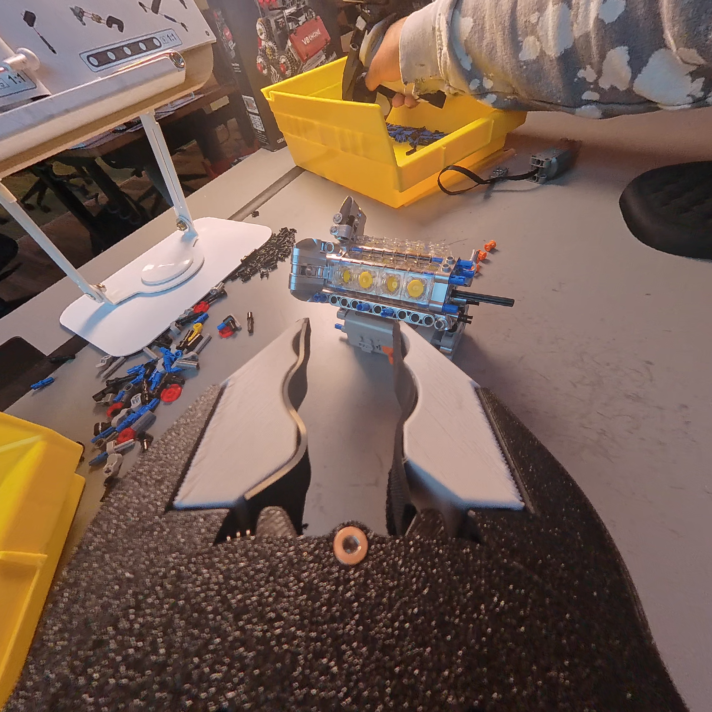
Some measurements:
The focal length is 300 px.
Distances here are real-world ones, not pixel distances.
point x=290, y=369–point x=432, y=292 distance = 0.107 meters
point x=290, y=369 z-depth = 0.101 meters
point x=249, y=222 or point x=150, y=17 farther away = Point x=249, y=222
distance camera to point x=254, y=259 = 0.345 meters
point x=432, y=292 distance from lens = 0.173 meters
